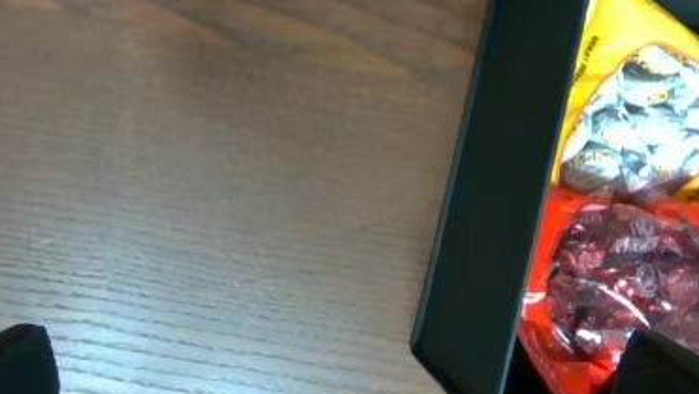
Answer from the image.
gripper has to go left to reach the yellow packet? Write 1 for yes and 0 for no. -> 0
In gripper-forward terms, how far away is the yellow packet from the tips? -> approximately 15.8 centimeters
